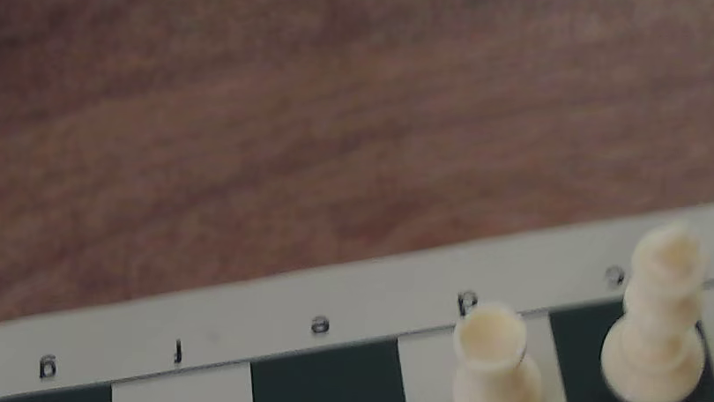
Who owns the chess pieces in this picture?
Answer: Can't tell from the photo
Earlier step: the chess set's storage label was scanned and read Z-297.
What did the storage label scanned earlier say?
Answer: The storage label read Z-297.
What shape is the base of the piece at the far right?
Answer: Round
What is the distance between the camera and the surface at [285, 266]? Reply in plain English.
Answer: Looks like 11.3 inches.
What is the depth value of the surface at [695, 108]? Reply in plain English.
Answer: Roughly 11.7 inches.
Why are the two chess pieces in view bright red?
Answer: They aren't red; both chess pieces in view are cream-coloured.
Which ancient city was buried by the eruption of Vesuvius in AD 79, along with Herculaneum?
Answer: Pompeii was buried by that eruption.
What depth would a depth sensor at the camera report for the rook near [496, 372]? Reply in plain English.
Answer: 9.0 inches, roughly.
